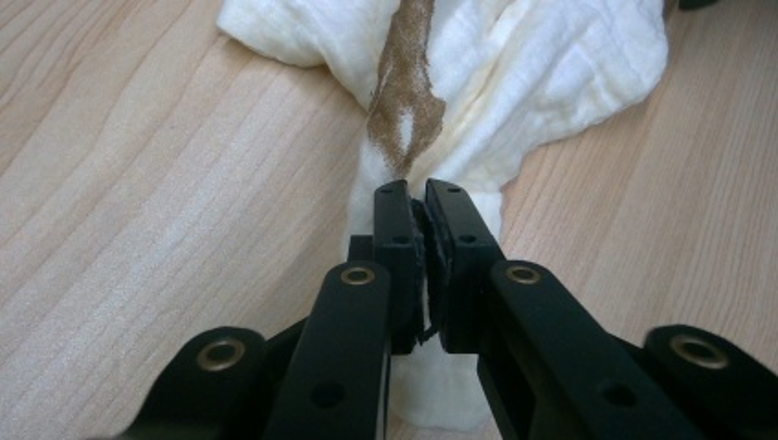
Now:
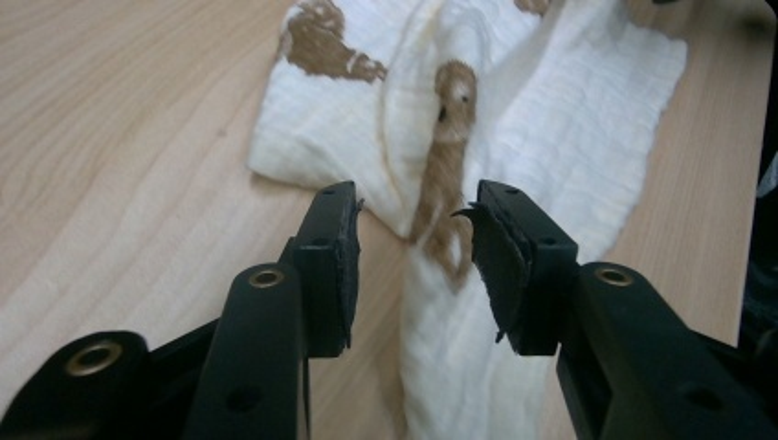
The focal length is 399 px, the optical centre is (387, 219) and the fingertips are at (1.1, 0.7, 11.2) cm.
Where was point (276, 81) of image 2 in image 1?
out of view
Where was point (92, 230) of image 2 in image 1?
[68, 139]
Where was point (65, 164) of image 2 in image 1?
[32, 60]
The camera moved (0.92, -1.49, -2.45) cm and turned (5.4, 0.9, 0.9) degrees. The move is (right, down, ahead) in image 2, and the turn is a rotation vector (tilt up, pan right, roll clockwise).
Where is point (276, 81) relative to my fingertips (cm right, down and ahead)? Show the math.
In image 1: out of view, so can't triangulate
Depth ≈ 16.9 cm
Right of the camera = (x - centre x) * depth / focal length = (276 - 387) * 16.9 / 399 = -4.7 cm
Down from the camera = (y - centre y) * depth / focal length = (81 - 219) * 16.9 / 399 = -5.8 cm
From the fingertips = (right, down, depth) - fingertips = (-4.7, -5.8, 16.9) - (1.1, 0.7, 11.2) = (-5.8, -6.5, 5.7) cm
Between the fingers? no
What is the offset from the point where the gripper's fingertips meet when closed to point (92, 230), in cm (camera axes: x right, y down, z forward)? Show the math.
In image 1: (68, 139)
Lens distortion: small
Without the rotation = (68, 139) rotated by (-5.4, -0.9, -0.9) degrees = (61, 182)
Shift in y = 182 - 230 = -48 px
Pixels from centre = 182 - 219 = -37 px
Depth = (focal length * move down - pixels from centre * move ahead) / shift = (399 * (-1.49) - (-37) * (-2.45)) / (-48) = (-594.51 - 90.65) / (-48) = -685.16 / (-48) = 14.3 cm
Right of the camera = (x - centre x) * depth / focal length = (92 - 387) * 14.3 / 399 = -10.6 cm
Down from the camera = (y - centre y) * depth / focal length = (230 - 219) * 14.3 / 399 = 0.4 cm
From the fingertips = (right, down, depth) - fingertips = (-10.6, 0.4, 14.3) - (1.1, 0.7, 11.2) = (-11.7, -0.3, 3.1) cm
Between the fingers? no
